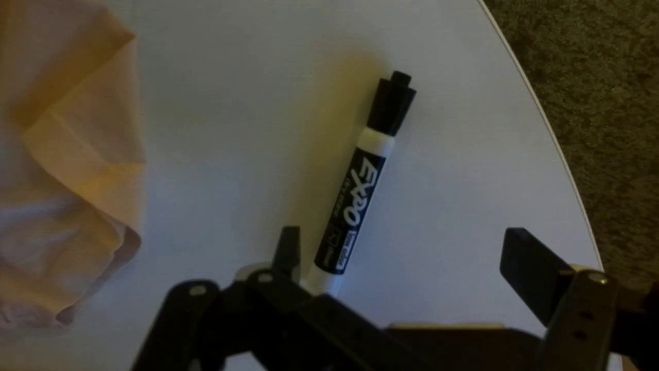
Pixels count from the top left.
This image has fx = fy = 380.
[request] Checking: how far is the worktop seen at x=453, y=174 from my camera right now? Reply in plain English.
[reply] 7.8 in.
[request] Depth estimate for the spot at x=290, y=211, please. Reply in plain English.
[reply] Somewhere near 7.7 in.
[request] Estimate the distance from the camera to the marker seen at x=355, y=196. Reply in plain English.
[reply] I'd say 7.1 in.
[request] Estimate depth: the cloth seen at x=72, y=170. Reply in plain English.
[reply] Around 6.6 in.
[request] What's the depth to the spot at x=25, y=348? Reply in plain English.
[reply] 8.0 in or so.
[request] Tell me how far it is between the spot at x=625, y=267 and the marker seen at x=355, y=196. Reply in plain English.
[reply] They're about 51.0 in apart.
